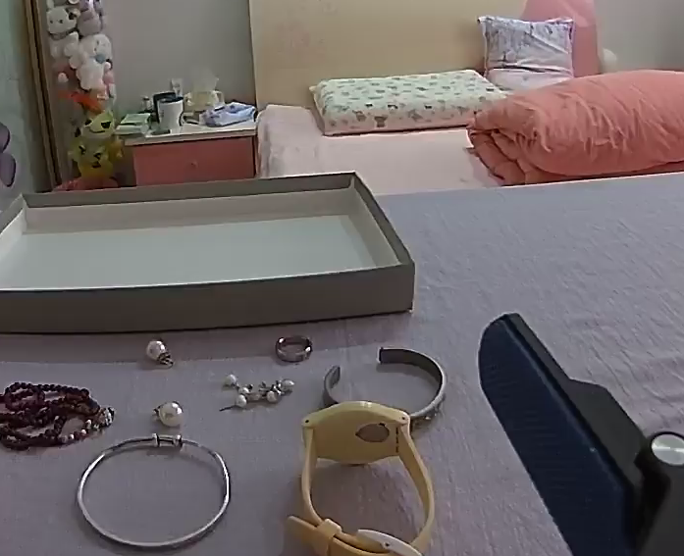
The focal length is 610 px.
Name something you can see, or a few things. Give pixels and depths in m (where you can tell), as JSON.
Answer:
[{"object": "desk", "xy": [673, 299], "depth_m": 0.391}, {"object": "silver bangle", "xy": [155, 492]}, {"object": "empty grey tray", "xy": [173, 304], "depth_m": 0.367}]

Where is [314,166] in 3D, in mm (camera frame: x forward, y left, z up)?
(1664, 75, 310)

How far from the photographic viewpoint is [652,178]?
2.009ft

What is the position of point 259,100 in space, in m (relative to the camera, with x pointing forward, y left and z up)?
(2.252, 0.313, 0.683)

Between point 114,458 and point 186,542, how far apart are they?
67 millimetres

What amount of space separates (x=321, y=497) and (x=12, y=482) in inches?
5.67

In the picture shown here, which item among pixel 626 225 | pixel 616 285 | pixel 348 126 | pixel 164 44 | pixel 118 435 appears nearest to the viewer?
pixel 118 435

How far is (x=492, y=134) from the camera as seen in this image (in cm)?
165.3

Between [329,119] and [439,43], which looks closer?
[329,119]

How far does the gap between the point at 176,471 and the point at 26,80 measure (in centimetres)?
223.3

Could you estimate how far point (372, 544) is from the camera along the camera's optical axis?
21.3 centimetres

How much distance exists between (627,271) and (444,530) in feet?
0.914

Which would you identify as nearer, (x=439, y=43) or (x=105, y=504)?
(x=105, y=504)

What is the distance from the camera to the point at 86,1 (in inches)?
73.86

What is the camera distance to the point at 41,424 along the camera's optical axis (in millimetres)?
288

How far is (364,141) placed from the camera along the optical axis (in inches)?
72.23

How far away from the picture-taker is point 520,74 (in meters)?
2.171

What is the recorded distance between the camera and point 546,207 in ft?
1.822
